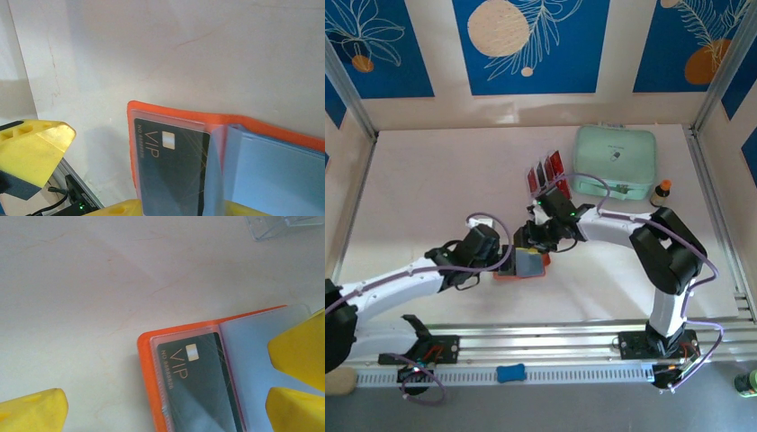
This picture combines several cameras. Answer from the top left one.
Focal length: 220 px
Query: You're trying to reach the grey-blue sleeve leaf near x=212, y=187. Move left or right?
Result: right
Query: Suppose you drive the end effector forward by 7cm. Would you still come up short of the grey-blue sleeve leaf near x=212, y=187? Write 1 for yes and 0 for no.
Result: 0
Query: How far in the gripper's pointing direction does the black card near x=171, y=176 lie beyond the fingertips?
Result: ~40mm
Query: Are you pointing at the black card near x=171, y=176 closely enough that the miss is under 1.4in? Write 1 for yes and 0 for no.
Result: 1
